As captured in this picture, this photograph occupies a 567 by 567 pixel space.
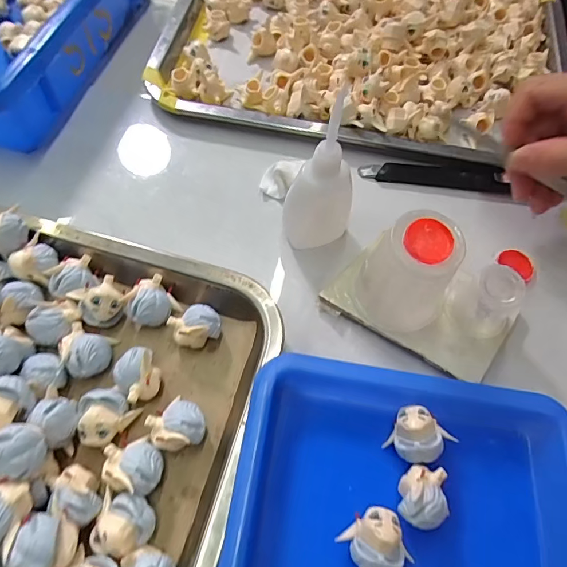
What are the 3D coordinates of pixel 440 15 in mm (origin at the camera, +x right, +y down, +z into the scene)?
(138, -236, 378)

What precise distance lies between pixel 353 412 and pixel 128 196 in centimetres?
21.3

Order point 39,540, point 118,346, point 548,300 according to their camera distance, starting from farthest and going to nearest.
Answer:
point 548,300, point 118,346, point 39,540

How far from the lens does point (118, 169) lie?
0.32 m

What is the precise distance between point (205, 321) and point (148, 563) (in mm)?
118

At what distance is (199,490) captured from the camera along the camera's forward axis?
22.5 centimetres

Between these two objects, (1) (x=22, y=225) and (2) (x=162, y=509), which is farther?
(1) (x=22, y=225)

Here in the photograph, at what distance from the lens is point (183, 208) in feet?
1.02

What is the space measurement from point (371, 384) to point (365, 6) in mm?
334

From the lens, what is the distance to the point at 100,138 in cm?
33.8

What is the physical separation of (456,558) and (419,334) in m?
0.12

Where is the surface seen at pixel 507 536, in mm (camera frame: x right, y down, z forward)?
(117, 132, 226)

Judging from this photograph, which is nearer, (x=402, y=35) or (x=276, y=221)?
(x=276, y=221)

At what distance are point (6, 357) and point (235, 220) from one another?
161 millimetres

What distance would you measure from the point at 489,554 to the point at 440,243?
0.531ft

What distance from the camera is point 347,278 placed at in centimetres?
27.9

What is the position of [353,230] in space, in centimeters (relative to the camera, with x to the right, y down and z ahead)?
(5.0, -3.8, 30.8)

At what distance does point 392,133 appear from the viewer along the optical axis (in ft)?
1.09

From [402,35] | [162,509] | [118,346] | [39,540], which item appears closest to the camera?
[39,540]

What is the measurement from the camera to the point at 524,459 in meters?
0.24

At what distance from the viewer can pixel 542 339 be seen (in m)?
0.28

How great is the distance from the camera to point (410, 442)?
0.23 meters

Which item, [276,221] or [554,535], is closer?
[554,535]
